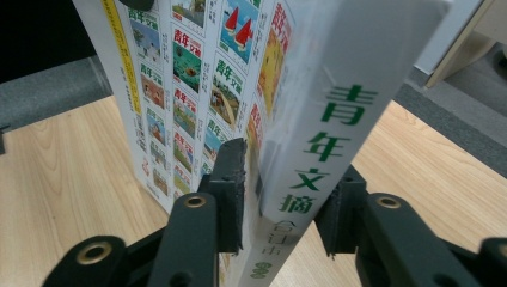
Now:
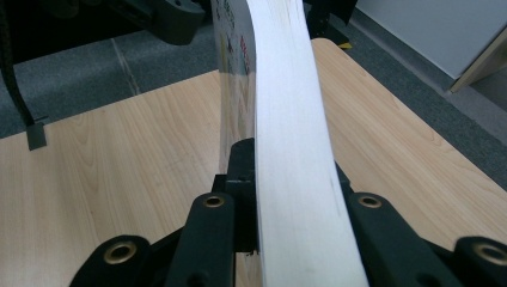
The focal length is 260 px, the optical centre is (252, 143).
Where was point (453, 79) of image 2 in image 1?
[428, 75]
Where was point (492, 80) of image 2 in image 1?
[463, 74]
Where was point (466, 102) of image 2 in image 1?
[443, 95]
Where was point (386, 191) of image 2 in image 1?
[365, 172]
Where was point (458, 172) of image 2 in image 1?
[434, 148]
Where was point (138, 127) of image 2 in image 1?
[105, 128]
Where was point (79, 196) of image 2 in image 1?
[40, 202]
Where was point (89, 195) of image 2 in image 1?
[51, 200]
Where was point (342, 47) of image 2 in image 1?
hidden
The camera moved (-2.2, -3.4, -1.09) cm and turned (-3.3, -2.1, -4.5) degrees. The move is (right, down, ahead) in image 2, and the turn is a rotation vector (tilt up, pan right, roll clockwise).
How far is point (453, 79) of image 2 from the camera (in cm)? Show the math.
Same point in image 1: (428, 75)
Lens distortion: small
Corrected for the turn = (428, 75) rotated by (3.3, 2.1, 4.5) degrees = (451, 72)
Disparity in y = 72 - 79 = -7 px, too small to triangulate
Estimated depth: about 128.0 cm
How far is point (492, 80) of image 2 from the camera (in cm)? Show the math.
Same point in image 1: (463, 74)
Lens distortion: small
Corrected for the turn = (463, 74) rotated by (3.3, 2.1, 4.5) degrees = (488, 73)
Disparity in y = 73 - 80 = -7 px, too small to triangulate
Estimated depth: about 138.6 cm
